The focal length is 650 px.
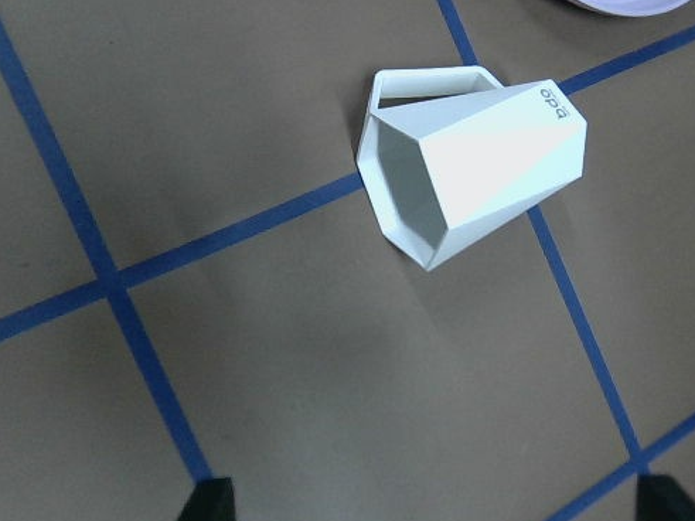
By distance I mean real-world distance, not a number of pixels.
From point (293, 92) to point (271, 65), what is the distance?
19 millimetres

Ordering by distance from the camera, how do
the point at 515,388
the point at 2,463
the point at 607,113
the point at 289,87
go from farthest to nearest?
the point at 607,113, the point at 515,388, the point at 289,87, the point at 2,463

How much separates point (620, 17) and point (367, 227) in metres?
0.23

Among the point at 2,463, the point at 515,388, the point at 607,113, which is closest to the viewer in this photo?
the point at 2,463

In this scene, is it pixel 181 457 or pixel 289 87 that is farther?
pixel 289 87

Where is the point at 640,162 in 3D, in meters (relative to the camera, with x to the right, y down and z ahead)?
(0.198, -0.067, 0.430)

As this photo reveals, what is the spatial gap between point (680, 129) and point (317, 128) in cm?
26.0

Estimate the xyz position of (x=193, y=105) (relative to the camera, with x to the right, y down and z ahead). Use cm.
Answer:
(-8.1, -8.1, 34.7)

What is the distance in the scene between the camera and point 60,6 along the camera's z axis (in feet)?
1.09

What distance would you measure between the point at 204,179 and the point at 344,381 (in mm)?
133

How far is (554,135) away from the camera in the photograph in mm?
332

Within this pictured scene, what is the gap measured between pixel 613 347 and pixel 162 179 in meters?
0.29

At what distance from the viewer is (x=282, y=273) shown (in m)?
0.36

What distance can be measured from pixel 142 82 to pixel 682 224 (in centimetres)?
35.6

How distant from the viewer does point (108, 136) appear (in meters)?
0.34

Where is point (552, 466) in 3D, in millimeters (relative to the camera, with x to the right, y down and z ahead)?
(127, 127, 400)

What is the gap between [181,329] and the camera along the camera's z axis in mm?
341

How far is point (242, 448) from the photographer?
0.35 meters

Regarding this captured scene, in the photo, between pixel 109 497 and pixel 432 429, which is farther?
pixel 432 429

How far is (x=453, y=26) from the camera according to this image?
0.39m

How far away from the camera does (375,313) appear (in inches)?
14.62

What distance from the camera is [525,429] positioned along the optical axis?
1.298 ft

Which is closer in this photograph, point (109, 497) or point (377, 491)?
point (109, 497)
